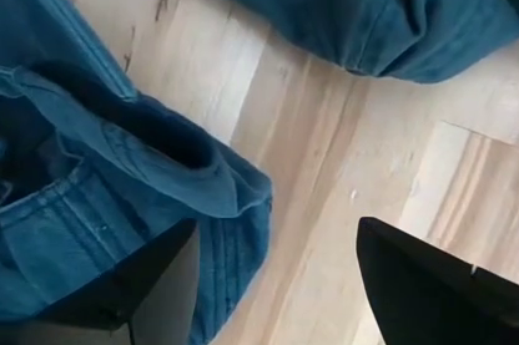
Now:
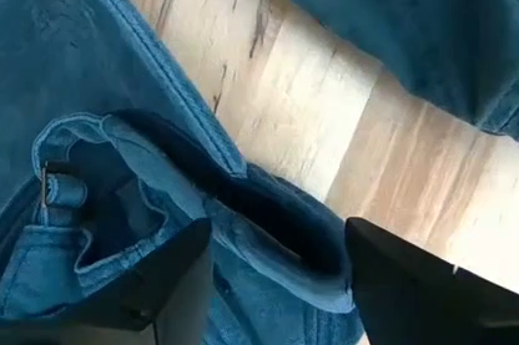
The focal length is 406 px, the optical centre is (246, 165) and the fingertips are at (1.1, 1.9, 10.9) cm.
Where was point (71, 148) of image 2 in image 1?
out of view
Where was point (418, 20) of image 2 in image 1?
out of view
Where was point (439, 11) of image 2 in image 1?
out of view
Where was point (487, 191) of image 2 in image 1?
[364, 129]
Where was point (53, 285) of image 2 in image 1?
out of view
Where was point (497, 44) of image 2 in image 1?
out of view
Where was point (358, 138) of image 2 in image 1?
[254, 89]
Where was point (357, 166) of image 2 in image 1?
[255, 114]
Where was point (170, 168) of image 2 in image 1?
[76, 106]
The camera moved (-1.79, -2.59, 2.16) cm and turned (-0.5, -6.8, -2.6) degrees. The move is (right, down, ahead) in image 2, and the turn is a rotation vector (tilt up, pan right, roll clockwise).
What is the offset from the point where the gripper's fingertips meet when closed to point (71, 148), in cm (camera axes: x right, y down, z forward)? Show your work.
Same point in image 1: out of view, so can't triangulate
Estimated depth ≈ 16.2 cm
Right of the camera = (x - centre x) * depth / focal length = (71 - 246) * 16.2 / 406 = -7.0 cm
Down from the camera = (y - centre y) * depth / focal length = (148 - 165) * 16.2 / 406 = -0.7 cm
From the fingertips = (right, down, depth) - fingertips = (-7.0, -0.7, 16.2) - (1.1, 1.9, 10.9) = (-8.1, -2.6, 5.3) cm
Between the fingers? no
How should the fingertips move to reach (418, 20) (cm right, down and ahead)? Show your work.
Same point in image 1: out of view, so can't triangulate
Estimated depth ≈ 13.3 cm
Right of the camera = (x - centre x) * depth / focal length = (418 - 246) * 13.3 / 406 = 5.6 cm
Down from the camera = (y - centre y) * depth / focal length = (20 - 165) * 13.3 / 406 = -4.8 cm
From the fingertips = (right, down, depth) - fingertips = (5.6, -4.8, 13.3) - (1.1, 1.9, 10.9) = (4.5, -6.7, 2.4) cm
Between the fingers? no
